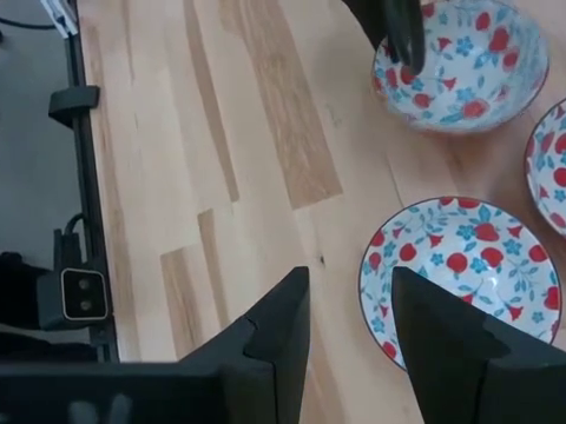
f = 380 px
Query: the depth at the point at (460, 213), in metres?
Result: ~0.251 m
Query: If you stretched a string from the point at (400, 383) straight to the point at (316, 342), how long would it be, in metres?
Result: ~0.069 m
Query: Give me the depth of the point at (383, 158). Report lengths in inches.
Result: ~12.7 in
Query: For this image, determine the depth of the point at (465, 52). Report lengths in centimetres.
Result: ~27.5 cm
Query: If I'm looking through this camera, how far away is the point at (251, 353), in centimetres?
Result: ~6.1 cm
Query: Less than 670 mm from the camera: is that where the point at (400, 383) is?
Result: Yes
